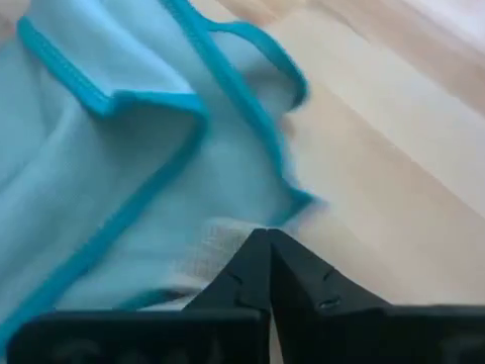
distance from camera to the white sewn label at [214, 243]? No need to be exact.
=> Roughly 12 cm.
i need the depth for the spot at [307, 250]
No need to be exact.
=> Roughly 9 cm.
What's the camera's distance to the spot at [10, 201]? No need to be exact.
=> Roughly 11 cm.
